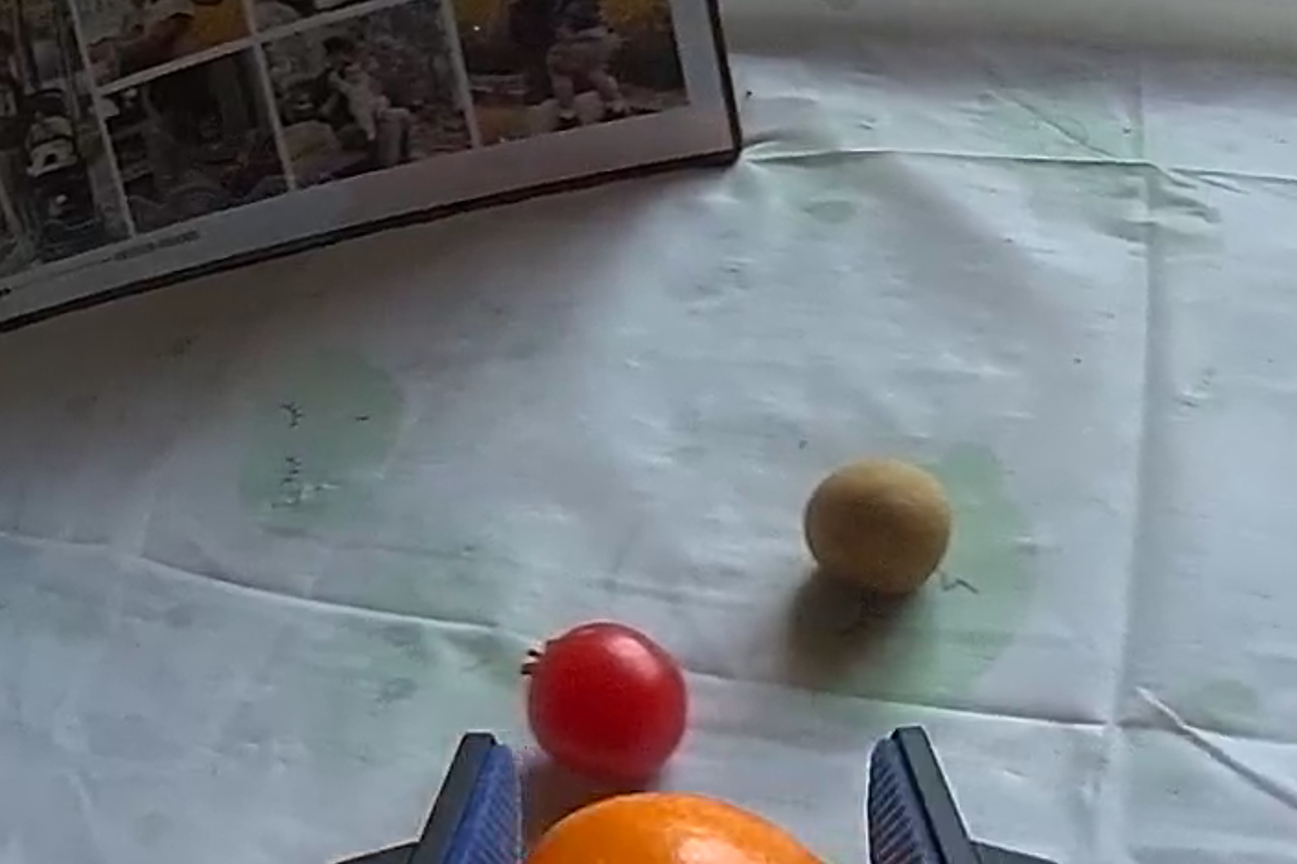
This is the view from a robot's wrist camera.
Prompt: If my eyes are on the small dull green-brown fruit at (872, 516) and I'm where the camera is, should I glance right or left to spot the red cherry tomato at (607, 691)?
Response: left

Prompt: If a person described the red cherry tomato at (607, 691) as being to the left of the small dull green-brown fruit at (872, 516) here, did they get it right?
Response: yes

